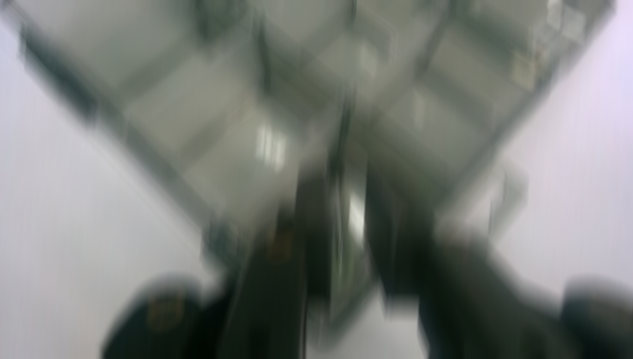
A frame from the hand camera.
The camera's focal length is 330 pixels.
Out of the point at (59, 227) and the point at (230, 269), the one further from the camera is the point at (59, 227).
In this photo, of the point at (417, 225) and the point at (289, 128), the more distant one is the point at (289, 128).
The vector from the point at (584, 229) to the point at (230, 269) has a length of 15.4 cm.
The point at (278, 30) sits 14.1 cm from the camera.
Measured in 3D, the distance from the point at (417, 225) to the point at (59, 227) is 15.5 cm.
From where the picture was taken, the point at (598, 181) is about 15.1 cm away.
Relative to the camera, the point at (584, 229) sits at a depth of 14.5 cm.
